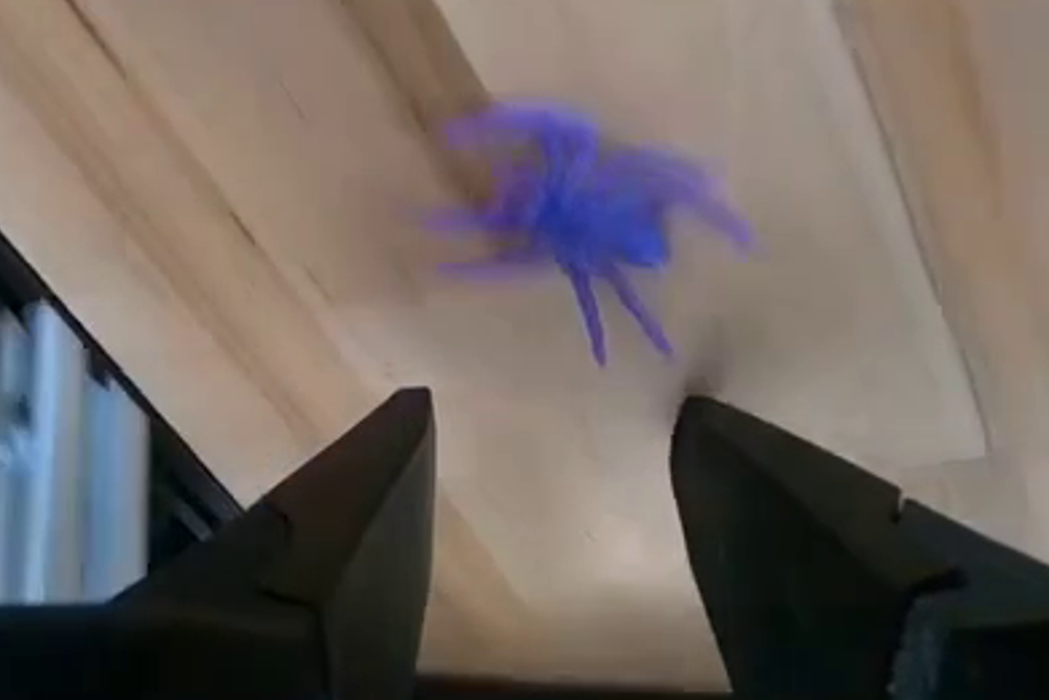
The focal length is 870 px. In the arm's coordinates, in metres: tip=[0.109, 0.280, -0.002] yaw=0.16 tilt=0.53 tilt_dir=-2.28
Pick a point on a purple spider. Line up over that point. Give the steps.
Purple spider: pixel (583, 215)
Where the gripper would land: (576, 408)
Error right in the picture ≈ -0.001 m
Error up in the picture ≈ 0.030 m
Picture right, in the arm's axes = (cos(yaw), sin(yaw)) = (cos(0.16), sin(0.16)) = (0.987, 0.159)
Picture up, in the arm's axes = (-sin(yaw), cos(yaw)) = (-0.159, 0.987)
Move = error right * picture right + error up * picture up = -0.001 * (0.987, 0.159) + 0.030 * (-0.159, 0.987) = (-0.006, 0.029) m
Goal = tip + move = (0.109, 0.280) + (-0.006, 0.029) = (0.103, 0.309) m
Distance to move = sqrt((-0.006)^2 + 0.029^2) = 0.030 m
Lined up before the move (within 0.02 m)? 0.030 >= 0.02, so no
